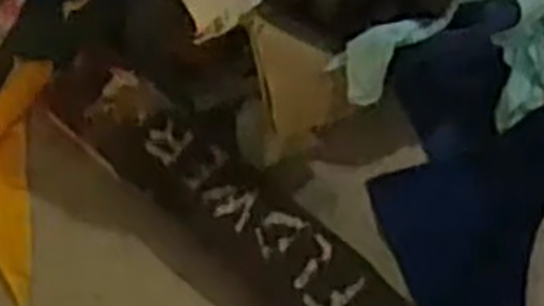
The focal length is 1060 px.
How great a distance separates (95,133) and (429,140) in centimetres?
18.4

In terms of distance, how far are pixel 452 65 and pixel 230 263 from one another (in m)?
0.164

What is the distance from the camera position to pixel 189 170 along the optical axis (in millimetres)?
567

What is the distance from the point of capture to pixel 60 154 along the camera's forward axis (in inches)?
22.48

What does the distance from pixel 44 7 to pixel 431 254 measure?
0.259 meters

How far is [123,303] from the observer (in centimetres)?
56.2

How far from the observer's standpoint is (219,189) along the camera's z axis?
0.565 m

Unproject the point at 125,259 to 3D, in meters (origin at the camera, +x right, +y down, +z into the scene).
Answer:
(-0.078, 0.057, 0.565)

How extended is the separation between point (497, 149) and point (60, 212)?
0.785ft

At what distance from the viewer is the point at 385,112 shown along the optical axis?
0.598 meters

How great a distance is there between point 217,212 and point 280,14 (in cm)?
10.9

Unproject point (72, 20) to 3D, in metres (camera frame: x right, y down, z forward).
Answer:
(-0.115, -0.077, 0.601)

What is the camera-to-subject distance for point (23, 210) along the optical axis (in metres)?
0.567

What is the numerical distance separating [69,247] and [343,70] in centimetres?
17.3

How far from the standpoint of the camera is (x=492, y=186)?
0.580 m

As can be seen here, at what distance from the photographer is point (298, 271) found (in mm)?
555

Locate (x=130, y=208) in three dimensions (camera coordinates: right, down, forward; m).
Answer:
(-0.076, 0.030, 0.568)

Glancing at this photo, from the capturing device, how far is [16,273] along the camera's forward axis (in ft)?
1.832
